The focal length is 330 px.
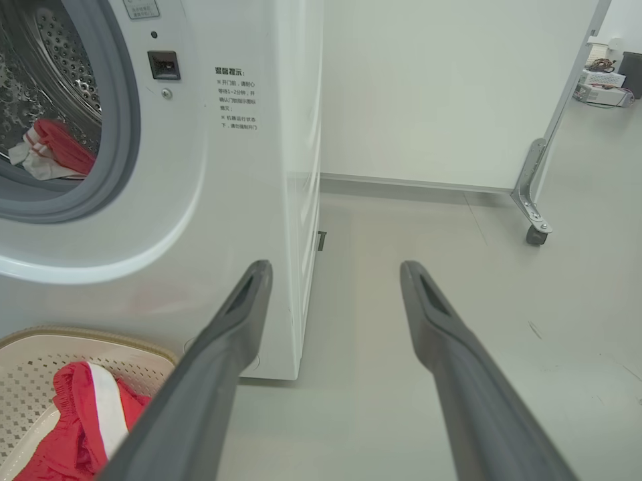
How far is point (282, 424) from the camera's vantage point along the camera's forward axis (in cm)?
46.5

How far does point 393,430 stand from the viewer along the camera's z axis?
467 mm

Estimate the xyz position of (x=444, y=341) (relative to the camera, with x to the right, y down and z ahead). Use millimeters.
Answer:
(28, 23, 76)

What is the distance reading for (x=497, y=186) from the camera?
91.1 centimetres

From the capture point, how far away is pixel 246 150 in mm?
263

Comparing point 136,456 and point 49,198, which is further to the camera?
point 49,198

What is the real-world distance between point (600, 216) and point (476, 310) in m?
0.631

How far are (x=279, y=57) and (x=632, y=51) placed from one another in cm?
323.0

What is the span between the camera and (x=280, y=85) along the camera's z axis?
0.768ft

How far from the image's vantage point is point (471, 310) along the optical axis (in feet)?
2.143

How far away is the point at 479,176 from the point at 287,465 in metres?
0.815

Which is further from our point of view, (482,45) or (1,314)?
(482,45)

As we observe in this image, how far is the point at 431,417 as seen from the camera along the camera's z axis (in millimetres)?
485

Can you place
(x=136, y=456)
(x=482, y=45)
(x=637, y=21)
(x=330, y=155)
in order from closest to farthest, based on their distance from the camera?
(x=136, y=456) → (x=482, y=45) → (x=330, y=155) → (x=637, y=21)

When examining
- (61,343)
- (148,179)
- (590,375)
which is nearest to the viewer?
(148,179)

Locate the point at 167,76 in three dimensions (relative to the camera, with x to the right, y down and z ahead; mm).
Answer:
(-115, -123, 244)

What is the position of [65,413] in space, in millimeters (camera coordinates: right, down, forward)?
(-323, 219, 406)

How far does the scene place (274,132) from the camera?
0.253 metres

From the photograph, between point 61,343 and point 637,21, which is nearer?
point 61,343

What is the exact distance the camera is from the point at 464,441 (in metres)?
0.062

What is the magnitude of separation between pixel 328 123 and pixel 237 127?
0.619 metres

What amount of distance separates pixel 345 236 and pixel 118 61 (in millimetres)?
633

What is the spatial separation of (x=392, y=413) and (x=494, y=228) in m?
0.609
